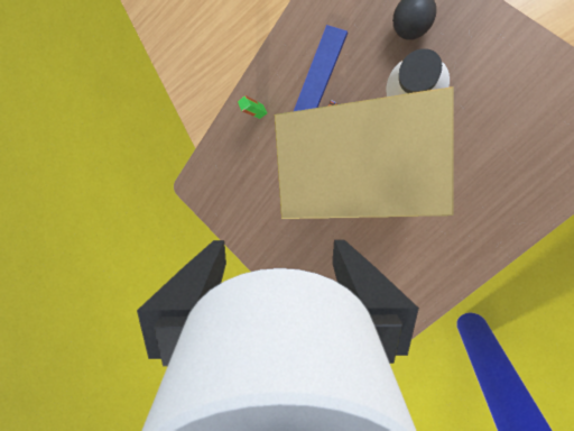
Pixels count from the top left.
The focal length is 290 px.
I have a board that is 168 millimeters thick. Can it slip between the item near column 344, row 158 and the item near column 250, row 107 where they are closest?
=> no
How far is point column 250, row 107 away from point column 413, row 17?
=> 195 millimeters
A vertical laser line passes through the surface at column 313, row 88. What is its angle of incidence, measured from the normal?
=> 0 deg
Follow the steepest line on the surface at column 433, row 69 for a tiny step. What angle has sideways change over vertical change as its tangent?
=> 90 deg
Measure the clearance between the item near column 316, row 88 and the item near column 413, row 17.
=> 53 millimeters
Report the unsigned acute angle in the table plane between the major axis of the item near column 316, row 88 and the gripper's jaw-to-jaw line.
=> 67 deg
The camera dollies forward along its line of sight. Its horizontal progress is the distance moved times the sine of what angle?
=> 22 deg
